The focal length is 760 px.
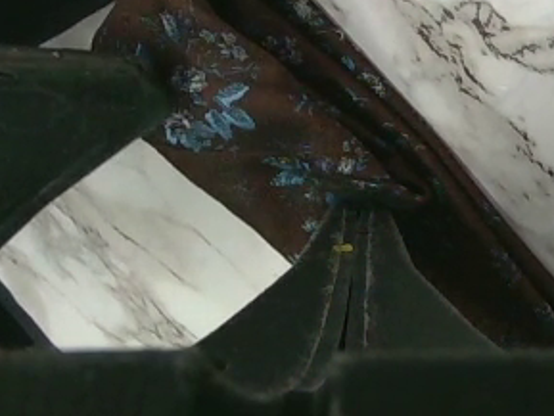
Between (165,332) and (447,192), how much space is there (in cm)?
11.8

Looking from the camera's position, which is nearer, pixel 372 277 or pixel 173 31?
pixel 372 277

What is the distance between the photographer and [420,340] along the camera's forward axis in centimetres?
8.2

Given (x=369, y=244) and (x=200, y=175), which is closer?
(x=369, y=244)

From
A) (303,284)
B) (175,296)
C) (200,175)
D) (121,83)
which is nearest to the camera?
(303,284)

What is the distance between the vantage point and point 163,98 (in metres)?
0.14

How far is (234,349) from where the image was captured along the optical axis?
83mm

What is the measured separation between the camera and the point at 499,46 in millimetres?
126

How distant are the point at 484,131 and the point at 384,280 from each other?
0.158 feet

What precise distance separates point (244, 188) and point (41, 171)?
0.04 m

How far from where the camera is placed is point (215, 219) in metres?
0.20

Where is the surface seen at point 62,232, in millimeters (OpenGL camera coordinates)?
(-64, -7, -243)

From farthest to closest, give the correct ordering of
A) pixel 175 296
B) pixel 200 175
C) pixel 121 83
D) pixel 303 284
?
pixel 175 296 > pixel 200 175 > pixel 121 83 > pixel 303 284

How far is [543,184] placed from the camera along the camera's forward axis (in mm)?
134

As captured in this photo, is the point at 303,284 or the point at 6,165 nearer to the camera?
the point at 303,284

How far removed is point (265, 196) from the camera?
0.482 ft

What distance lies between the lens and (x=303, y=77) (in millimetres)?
144

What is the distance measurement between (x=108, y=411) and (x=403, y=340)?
52 mm

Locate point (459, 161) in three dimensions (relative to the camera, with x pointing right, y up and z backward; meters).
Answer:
(0.035, 0.009, -0.143)

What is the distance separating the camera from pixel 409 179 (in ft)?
0.47

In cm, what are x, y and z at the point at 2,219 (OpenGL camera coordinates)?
(-4.6, -0.2, -13.8)
